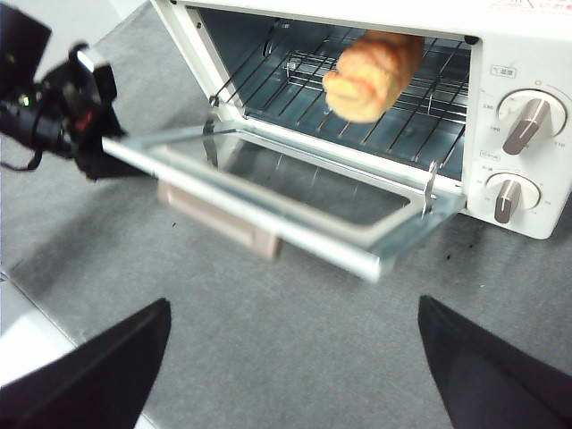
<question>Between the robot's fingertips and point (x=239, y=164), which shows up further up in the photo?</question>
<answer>point (x=239, y=164)</answer>
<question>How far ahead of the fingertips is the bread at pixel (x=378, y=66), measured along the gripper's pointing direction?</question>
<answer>around 24.5 centimeters</answer>
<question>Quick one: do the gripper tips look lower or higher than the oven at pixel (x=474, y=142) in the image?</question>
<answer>lower</answer>
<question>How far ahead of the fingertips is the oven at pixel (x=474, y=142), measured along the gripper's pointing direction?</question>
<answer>around 17.2 centimeters</answer>
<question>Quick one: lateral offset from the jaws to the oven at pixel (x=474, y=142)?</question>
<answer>right by 12.3 centimeters</answer>
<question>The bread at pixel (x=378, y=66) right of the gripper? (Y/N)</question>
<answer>Y</answer>
